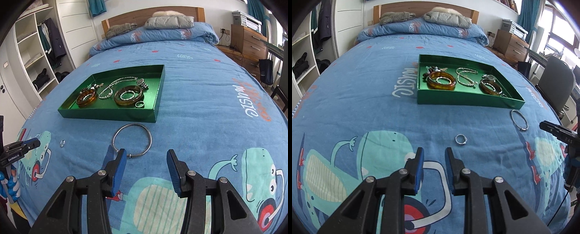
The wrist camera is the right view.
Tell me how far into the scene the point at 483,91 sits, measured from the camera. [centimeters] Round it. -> ~28 cm
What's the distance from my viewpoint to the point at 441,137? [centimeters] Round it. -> ~18 cm
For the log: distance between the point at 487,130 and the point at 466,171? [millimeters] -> ~147 mm
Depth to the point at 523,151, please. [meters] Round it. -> ~0.18 m
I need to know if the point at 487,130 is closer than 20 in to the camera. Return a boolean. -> true
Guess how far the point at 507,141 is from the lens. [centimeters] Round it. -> ~19 cm
